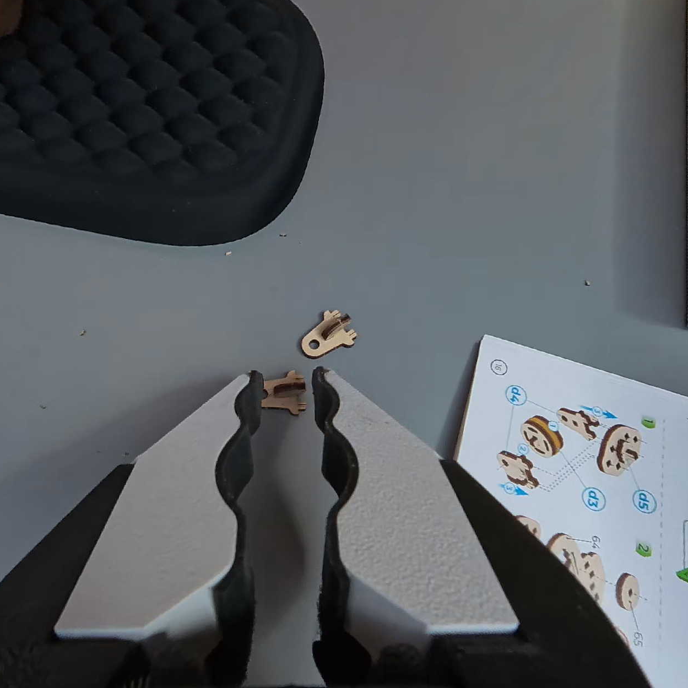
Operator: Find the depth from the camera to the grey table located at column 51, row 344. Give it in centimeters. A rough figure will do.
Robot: 16cm
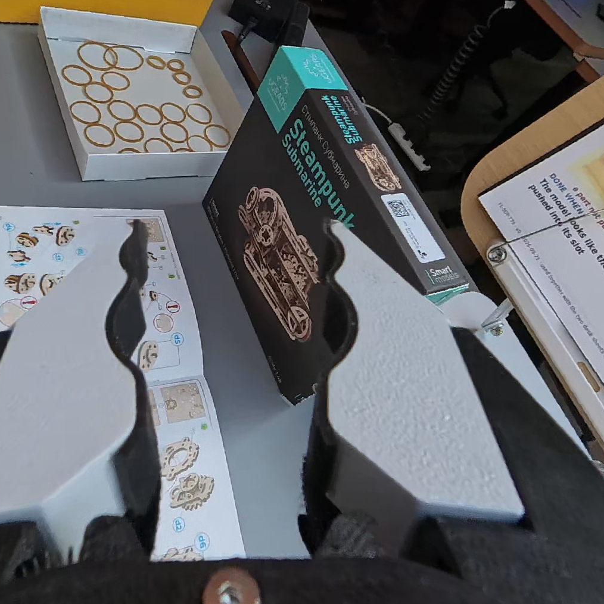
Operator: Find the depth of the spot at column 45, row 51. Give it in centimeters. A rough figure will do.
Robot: 40cm
